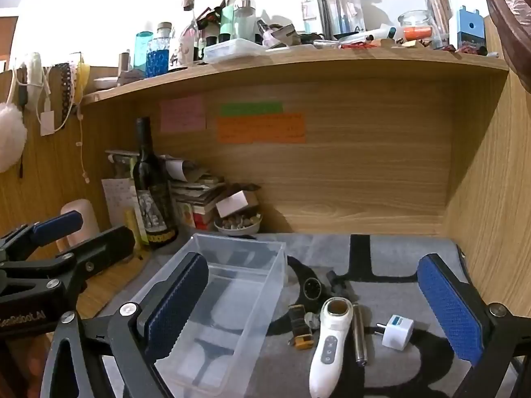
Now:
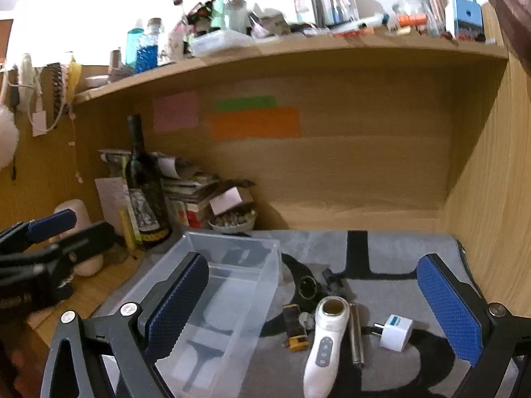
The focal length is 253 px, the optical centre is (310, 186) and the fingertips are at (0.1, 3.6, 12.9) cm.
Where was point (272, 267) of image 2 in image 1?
[278, 268]
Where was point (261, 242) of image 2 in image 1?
[267, 244]
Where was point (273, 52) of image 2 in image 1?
[283, 61]
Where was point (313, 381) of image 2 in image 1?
[319, 378]
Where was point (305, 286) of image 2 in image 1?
[310, 287]
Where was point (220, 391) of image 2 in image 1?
[230, 387]
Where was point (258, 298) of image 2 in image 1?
[264, 298]
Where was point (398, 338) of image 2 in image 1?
[399, 338]
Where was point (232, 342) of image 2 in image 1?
[241, 340]
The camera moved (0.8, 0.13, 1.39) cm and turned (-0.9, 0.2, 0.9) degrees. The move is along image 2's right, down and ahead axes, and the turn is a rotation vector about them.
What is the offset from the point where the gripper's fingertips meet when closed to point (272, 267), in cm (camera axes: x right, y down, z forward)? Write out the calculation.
In image 1: (278, 268)
Lens distortion: small
With the camera's turn undone = (278, 268) rotated by (0.9, -0.2, -0.9) degrees = (279, 264)
Disparity in x = 279 - 272 = 7 px, too small to triangulate
Depth ≈ 33.8 cm
Right of the camera ≈ -5.4 cm
Down from the camera ≈ 11.2 cm
Offset = (right, down, depth) - fingertips = (-5.4, 11.2, 33.8) - (0.1, 3.6, 12.9) = (-5.5, 7.6, 20.9) cm
Between the fingers? no
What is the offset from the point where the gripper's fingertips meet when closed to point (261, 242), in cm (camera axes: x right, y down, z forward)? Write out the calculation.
In image 1: (267, 244)
Lens distortion: small
With the camera's turn undone = (267, 244) rotated by (0.9, -0.2, -0.9) degrees = (267, 241)
Disparity in x = 267 - 261 = 6 px, too small to triangulate
Depth ≈ 36.4 cm
Right of the camera ≈ -7.3 cm
Down from the camera ≈ 8.2 cm
Offset = (right, down, depth) - fingertips = (-7.3, 8.2, 36.4) - (0.1, 3.6, 12.9) = (-7.4, 4.6, 23.5) cm
Between the fingers? no
